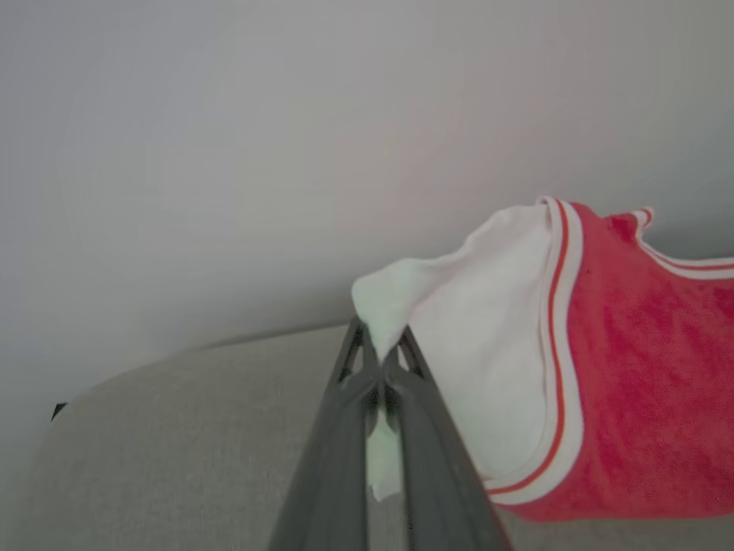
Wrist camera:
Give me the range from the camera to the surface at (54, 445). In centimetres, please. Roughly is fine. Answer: 33 centimetres.
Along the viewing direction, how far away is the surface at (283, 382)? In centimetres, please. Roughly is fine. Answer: 31 centimetres.
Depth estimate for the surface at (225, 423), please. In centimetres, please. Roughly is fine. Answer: 29 centimetres.
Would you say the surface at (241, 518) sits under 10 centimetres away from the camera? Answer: No.
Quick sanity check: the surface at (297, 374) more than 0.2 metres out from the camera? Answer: Yes.
